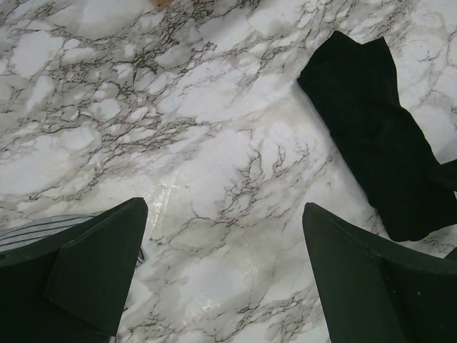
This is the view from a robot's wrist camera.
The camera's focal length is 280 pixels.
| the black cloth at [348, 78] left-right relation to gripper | right |
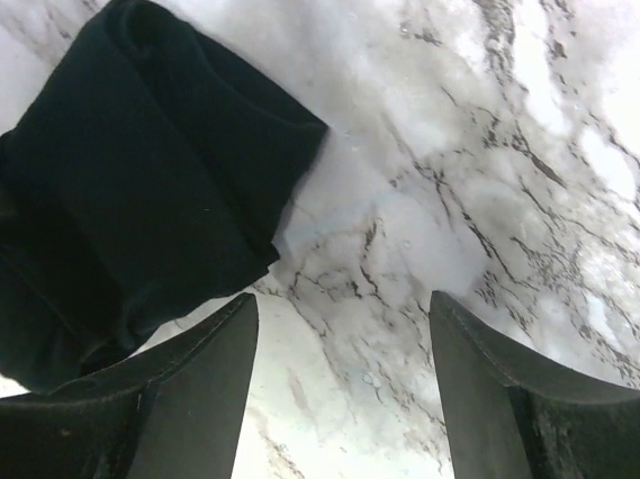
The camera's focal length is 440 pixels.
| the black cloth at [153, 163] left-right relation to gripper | left |
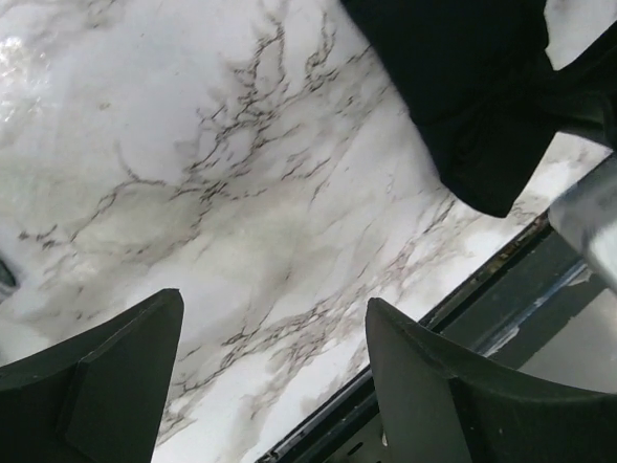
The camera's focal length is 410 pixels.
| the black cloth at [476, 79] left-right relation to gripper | right |
